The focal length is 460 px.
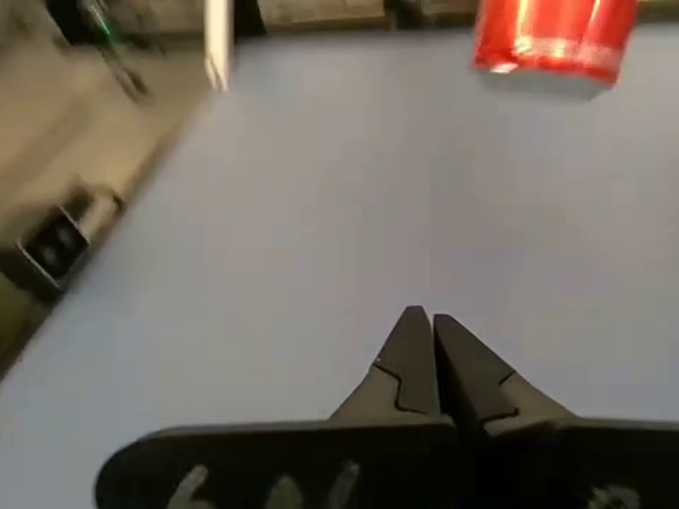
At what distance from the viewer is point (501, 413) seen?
0.195 feet

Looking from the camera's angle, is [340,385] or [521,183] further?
[521,183]

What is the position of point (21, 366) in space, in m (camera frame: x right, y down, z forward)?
(-0.179, 0.064, 0.280)

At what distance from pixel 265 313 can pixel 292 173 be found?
13.2 cm

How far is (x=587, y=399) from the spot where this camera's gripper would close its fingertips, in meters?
0.16

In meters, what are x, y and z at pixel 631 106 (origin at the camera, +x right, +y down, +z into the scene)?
(0.259, -0.132, 0.380)

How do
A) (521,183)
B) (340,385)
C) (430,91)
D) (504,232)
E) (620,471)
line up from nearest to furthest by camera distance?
(620,471) → (340,385) → (504,232) → (521,183) → (430,91)

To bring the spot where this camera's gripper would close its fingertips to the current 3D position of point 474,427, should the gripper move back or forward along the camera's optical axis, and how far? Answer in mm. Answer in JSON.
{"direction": "back", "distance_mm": 41}

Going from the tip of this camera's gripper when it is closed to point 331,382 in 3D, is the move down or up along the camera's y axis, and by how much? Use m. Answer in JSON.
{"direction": "down", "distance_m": 0.050}

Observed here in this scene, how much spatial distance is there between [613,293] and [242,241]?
242mm

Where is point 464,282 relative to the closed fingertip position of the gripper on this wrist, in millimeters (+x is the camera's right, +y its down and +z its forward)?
(55, -2, 172)

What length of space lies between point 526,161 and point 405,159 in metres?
0.10

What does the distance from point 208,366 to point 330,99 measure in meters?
0.28

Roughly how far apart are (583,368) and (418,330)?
18.6cm

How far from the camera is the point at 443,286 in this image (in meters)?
0.28

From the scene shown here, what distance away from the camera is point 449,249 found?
298mm

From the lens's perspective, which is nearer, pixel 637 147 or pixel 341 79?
pixel 637 147

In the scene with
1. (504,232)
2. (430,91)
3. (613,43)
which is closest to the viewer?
(613,43)

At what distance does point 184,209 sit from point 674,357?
0.33 meters

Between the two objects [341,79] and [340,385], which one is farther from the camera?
[341,79]

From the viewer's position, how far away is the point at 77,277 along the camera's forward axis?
0.32 metres

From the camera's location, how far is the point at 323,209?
337mm

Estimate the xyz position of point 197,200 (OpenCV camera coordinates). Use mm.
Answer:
(-106, -41, 361)

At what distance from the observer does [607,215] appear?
11.85 inches

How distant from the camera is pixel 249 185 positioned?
0.36 metres

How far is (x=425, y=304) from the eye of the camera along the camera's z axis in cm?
27.2

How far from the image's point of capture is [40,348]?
28.7cm
